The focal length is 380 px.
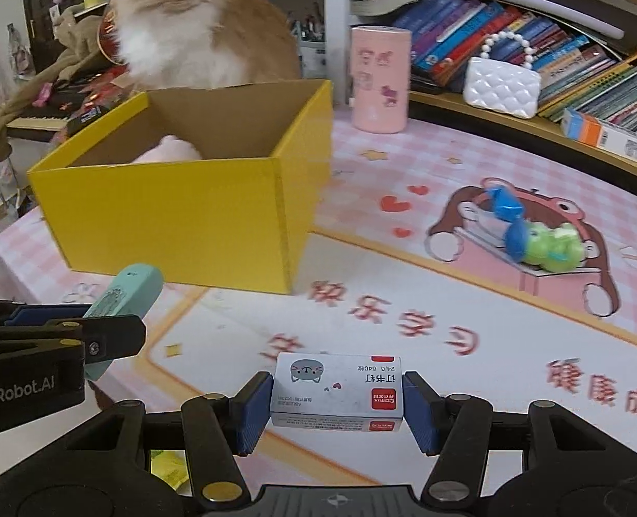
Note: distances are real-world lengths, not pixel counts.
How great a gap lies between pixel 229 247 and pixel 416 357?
15.9 cm

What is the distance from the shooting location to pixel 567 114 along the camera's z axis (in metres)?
0.509

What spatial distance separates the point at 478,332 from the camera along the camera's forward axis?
0.899 feet

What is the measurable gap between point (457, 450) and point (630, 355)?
0.988 feet

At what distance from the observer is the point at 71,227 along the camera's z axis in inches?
11.84

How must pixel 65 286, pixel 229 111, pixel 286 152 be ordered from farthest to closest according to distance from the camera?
pixel 229 111 > pixel 65 286 > pixel 286 152

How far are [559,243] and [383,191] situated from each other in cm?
20.3

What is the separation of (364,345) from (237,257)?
0.378 feet

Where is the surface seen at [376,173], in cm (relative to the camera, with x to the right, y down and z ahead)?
(7.1, -10.6, 46.8)

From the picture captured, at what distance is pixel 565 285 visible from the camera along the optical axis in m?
0.310

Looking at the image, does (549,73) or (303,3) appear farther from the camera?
(303,3)

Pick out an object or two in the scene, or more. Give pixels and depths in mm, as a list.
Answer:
- small white staple box [338, 392]: 133 mm
- pink desk mat [452, 317]: 287 mm
- pink cylinder [381, 80]: 516 mm
- white purse [502, 85]: 533 mm

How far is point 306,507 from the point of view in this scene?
0.051 m

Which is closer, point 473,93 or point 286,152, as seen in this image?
point 286,152

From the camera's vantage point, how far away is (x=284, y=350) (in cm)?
26.8

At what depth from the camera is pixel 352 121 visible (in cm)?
61.1

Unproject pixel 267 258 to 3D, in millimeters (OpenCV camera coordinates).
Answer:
(-38, 0, 286)

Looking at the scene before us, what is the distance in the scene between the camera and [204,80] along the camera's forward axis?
21.47 inches
